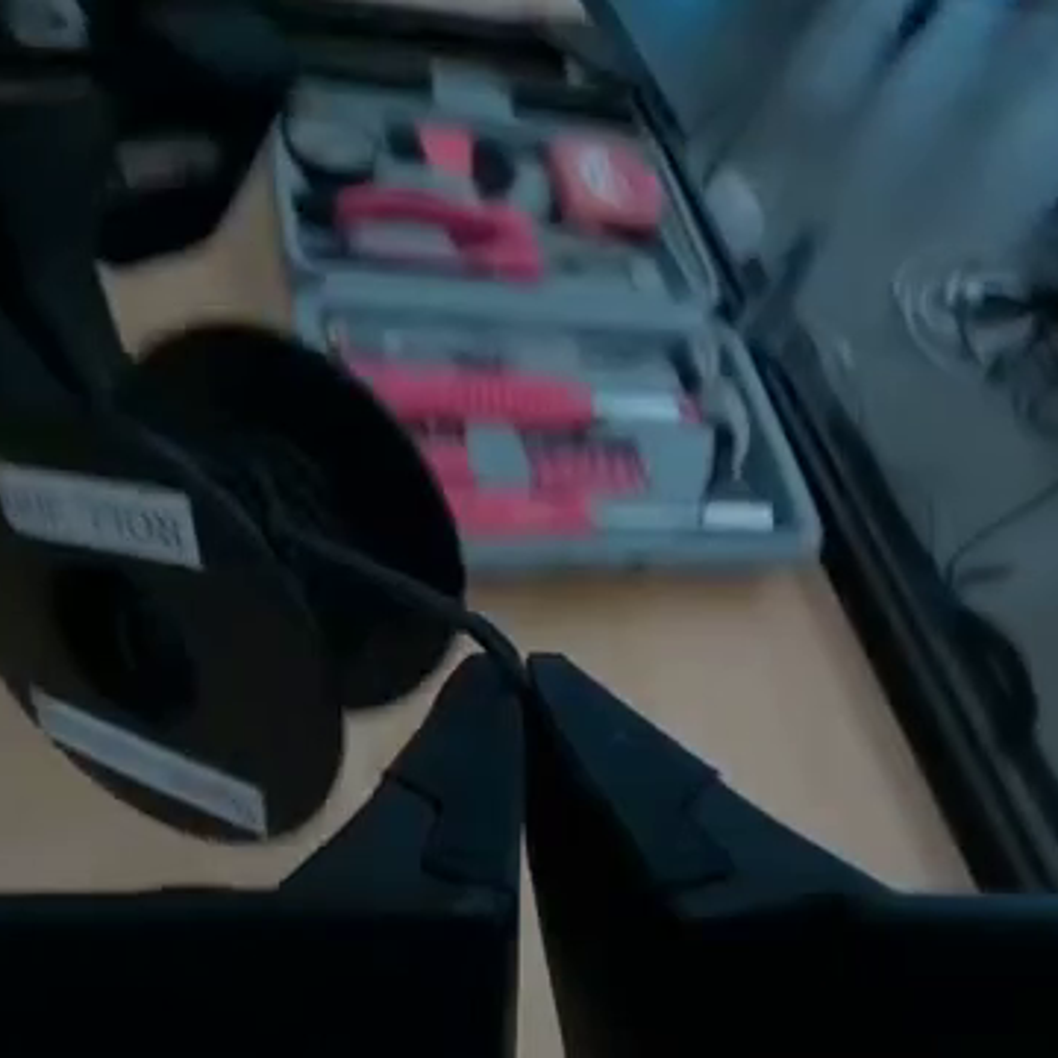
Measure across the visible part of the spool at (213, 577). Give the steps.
Actual size ~ 7.9 cm
Edges: (125, 377), (315, 810)
Size in pixels = sqrt((315 - 125)**2 + (810 - 377)**2) = 473 px
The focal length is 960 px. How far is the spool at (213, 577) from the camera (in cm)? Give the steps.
Distance from the camera = focal length * actual size / size in pixels = 960 * 7.9 / 473 = 16.0 cm
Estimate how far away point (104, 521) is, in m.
0.15
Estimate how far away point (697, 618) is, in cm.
37.2
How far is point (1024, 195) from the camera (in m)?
2.27
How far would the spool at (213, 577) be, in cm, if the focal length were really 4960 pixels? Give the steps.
Distance from the camera = focal length * actual size / size in pixels = 4960 * 7.9 / 473 = 82.8 cm
